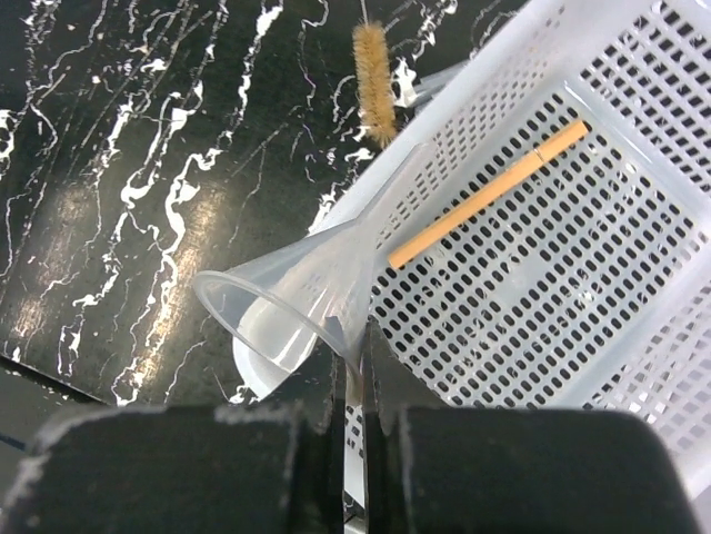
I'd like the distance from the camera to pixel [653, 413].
~0.309 meters
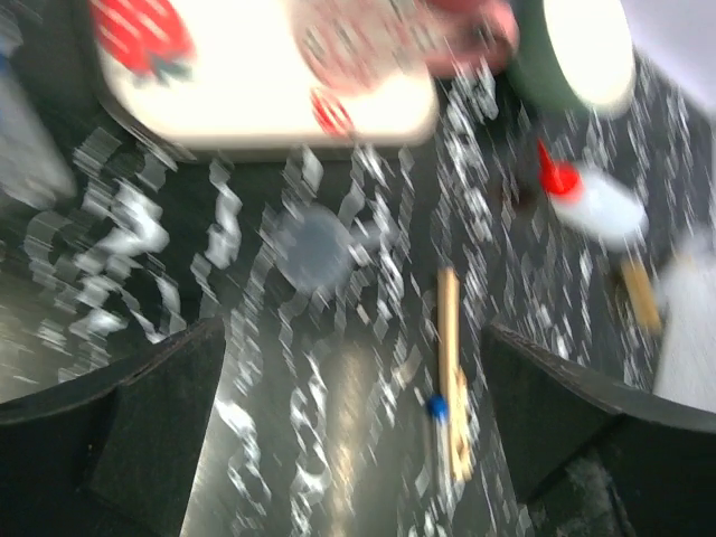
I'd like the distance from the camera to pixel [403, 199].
~0.380 meters
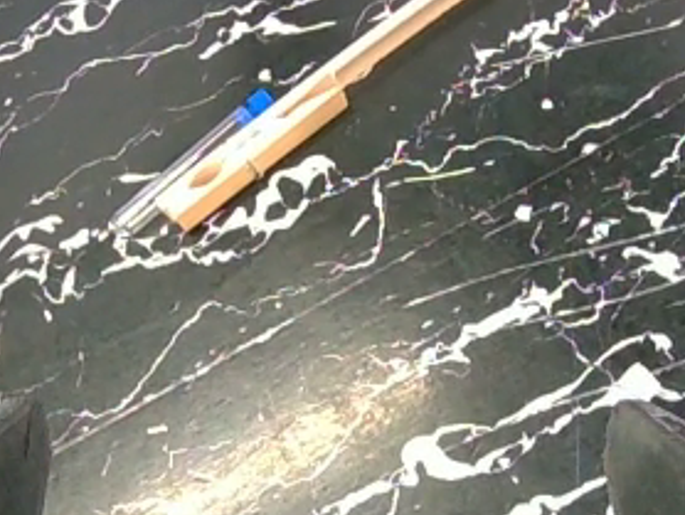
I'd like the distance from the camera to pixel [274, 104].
~0.408 meters
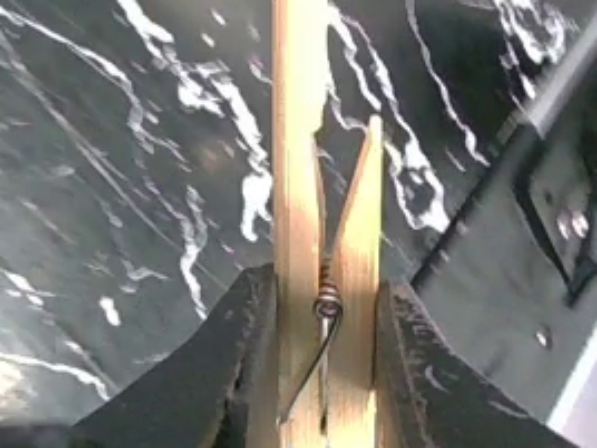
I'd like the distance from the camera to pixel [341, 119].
~0.311 meters
